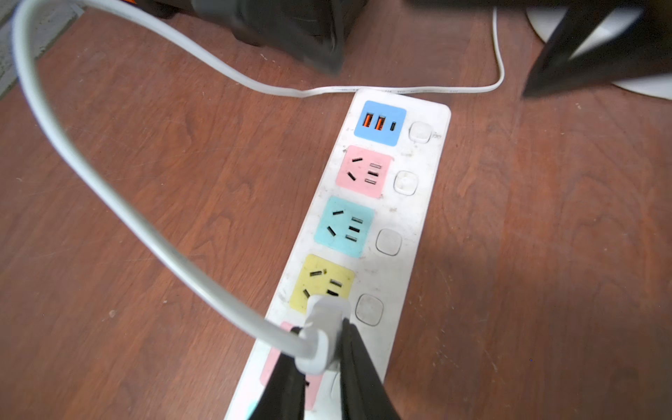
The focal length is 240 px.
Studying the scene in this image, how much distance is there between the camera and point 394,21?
26.1 centimetres

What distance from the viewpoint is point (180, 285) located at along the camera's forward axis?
19.0 cm

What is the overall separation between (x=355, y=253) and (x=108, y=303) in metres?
0.205

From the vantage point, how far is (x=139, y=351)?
17.7cm

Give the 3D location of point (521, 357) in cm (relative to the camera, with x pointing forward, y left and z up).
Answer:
(14.9, -12.3, -8.8)

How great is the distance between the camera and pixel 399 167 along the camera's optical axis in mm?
201

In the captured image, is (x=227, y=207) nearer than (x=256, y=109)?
Yes

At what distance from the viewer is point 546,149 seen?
19.2 centimetres

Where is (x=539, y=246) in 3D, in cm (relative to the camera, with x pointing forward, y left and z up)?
(16.9, -15.2, -2.6)

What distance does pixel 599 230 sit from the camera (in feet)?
0.551

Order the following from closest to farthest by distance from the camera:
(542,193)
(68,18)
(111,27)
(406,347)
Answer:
(406,347) < (542,193) < (111,27) < (68,18)

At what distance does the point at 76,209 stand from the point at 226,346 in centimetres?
20.0

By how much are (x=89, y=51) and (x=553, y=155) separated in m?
0.537

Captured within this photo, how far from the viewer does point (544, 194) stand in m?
0.180

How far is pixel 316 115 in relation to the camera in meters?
0.231

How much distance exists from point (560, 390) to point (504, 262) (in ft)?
0.238

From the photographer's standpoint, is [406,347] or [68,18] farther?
[68,18]

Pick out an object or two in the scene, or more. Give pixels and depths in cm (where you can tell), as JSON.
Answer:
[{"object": "white plug", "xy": [324, 308]}, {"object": "table", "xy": [145, 181], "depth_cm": 22.8}]
